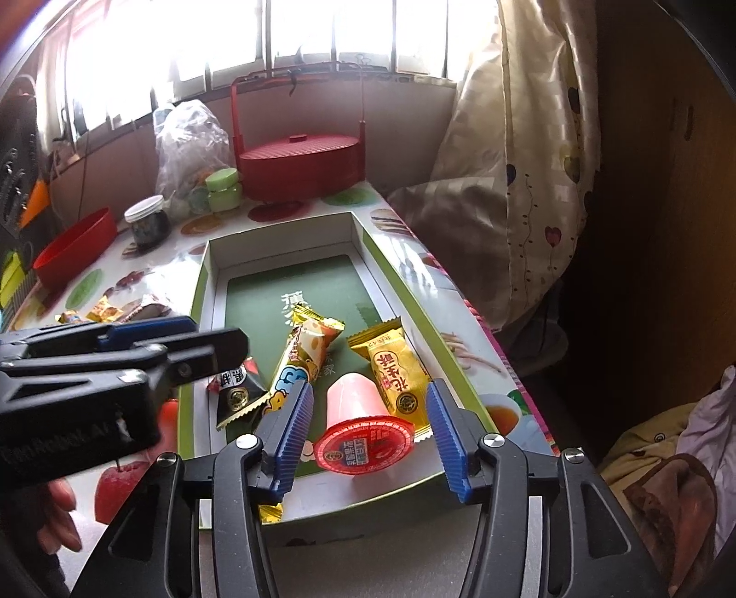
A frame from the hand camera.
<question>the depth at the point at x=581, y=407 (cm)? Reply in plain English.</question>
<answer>The point at x=581, y=407 lies at roughly 59.0 cm from the camera.</answer>
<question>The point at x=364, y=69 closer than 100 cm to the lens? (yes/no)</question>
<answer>Yes.</answer>
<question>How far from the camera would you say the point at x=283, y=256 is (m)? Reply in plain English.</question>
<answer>The distance from the camera to the point at x=283, y=256 is 0.271 m.</answer>
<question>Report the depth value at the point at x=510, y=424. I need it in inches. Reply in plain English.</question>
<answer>In camera coordinates, the point at x=510, y=424 has a depth of 5.8 in.</answer>
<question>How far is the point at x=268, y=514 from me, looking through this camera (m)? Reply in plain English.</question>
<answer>The point at x=268, y=514 sits 0.106 m from the camera.</answer>
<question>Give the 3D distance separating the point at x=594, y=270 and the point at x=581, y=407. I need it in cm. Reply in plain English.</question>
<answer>The actual distance between the point at x=594, y=270 and the point at x=581, y=407 is close to 38.1 cm.</answer>
